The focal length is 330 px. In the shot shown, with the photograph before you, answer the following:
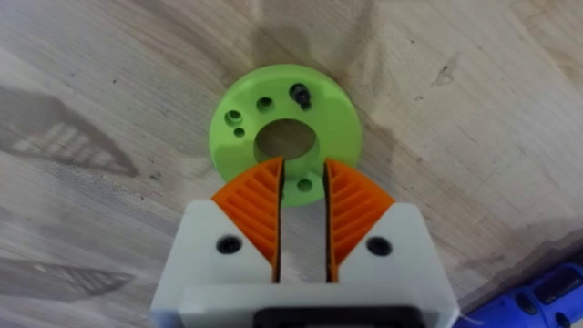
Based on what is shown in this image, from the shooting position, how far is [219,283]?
0.123 m

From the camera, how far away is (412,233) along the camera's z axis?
14.4cm

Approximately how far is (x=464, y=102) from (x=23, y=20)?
0.247 metres

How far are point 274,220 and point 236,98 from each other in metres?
0.067

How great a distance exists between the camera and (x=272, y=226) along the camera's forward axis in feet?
0.512

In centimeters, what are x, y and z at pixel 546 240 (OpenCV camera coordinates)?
(20.5, 6.7, 27.2)

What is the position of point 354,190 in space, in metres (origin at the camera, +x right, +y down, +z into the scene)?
(0.031, 0.017, 0.174)

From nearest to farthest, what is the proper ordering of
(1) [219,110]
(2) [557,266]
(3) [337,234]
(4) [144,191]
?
(3) [337,234]
(1) [219,110]
(4) [144,191]
(2) [557,266]

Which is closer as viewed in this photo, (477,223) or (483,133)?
(483,133)

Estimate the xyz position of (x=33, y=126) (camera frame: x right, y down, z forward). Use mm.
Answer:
(-156, -20, 198)

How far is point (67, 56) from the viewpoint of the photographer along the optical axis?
17.9 centimetres

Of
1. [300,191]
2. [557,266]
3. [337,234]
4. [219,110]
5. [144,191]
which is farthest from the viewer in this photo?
[557,266]

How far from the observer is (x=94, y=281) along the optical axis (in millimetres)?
269

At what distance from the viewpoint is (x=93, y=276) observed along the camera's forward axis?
26.5 centimetres

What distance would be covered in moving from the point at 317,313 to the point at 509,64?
18.2cm

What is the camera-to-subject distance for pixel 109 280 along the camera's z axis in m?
0.268

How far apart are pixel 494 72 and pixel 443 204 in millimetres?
98

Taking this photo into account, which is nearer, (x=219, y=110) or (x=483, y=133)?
(x=219, y=110)

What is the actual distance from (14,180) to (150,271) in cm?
11.2

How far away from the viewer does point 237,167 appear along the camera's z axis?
0.677 feet

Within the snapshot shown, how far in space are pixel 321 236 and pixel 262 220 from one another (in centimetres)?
10.5

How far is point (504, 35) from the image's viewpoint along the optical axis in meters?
0.186

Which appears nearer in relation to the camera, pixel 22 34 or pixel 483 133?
pixel 22 34
